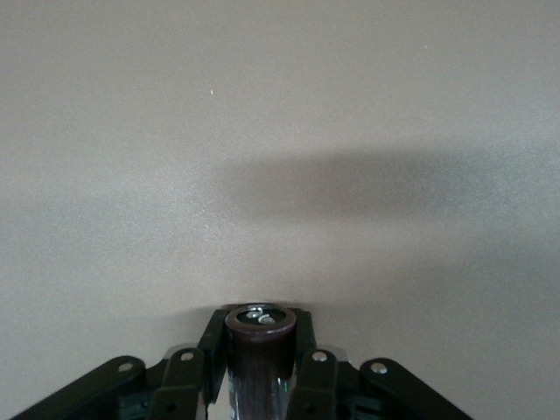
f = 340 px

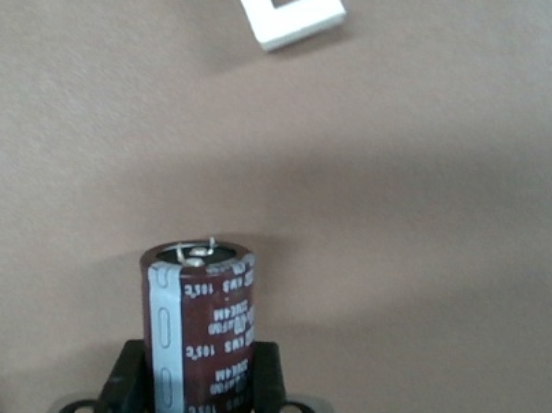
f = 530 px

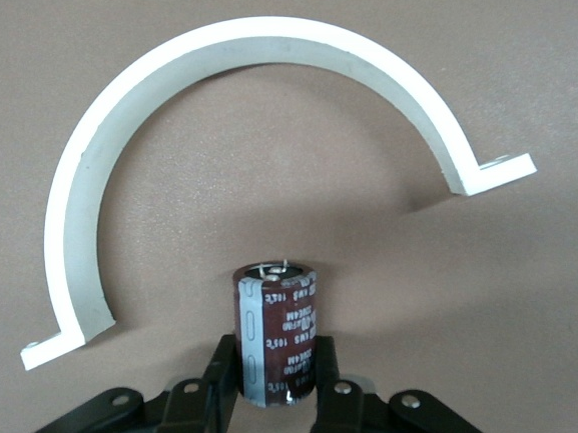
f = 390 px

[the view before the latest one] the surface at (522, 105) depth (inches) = 7.0
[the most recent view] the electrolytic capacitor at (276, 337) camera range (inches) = 5.0
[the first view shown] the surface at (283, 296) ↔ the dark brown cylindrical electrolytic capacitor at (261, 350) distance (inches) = 1.3
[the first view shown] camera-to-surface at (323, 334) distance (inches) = 6.3
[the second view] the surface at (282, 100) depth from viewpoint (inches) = 6.7
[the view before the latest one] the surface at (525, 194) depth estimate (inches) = 7.1
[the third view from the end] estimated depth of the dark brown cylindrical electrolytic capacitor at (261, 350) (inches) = 5.1
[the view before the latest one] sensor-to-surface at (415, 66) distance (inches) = 6.8
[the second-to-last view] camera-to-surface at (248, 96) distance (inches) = 6.7
